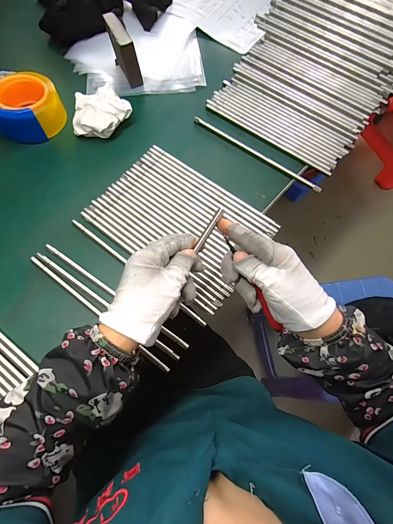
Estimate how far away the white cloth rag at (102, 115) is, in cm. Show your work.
Edges: (74, 111), (132, 111)
Actual size ≈ 9.7 cm
Size in pixels = 132 − 74 = 58 px
Focal length ≈ 270 px
Depth = focal length × actual size / size in pixels = 270 × 9.7 / 58 = 45.2 cm
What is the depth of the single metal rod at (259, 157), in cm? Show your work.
Edges: (194, 118), (320, 191)
Actual size ≈ 24.0 cm
Size in pixels = √((320 − 194)² + (191 − 118)²) = 146 px
Depth = focal length × actual size / size in pixels = 270 × 24.0 / 146 = 44.4 cm
